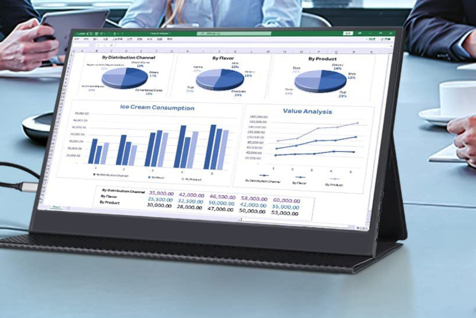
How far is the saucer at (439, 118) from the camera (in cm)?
215.1
